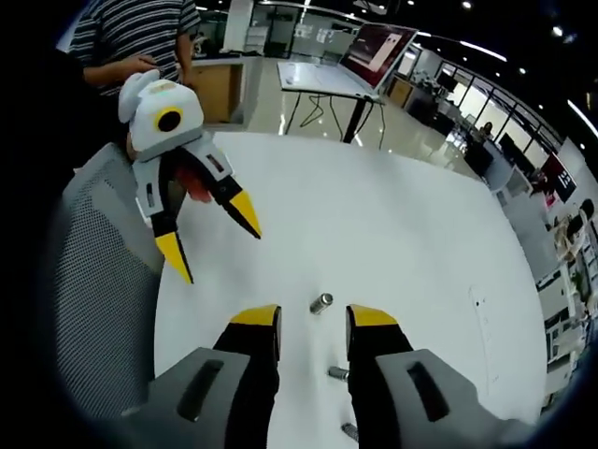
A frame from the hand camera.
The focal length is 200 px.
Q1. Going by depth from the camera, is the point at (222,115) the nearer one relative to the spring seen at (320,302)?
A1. no

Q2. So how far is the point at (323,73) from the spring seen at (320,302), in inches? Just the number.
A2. 24.8

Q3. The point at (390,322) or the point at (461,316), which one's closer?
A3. point at (390,322)

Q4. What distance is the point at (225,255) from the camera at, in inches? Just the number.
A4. 10.5

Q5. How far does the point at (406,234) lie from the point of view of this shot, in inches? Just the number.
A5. 14.4

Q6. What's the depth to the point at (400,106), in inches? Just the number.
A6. 144.4

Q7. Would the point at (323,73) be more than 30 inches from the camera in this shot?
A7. no

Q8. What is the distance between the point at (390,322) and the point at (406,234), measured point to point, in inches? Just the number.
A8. 12.9

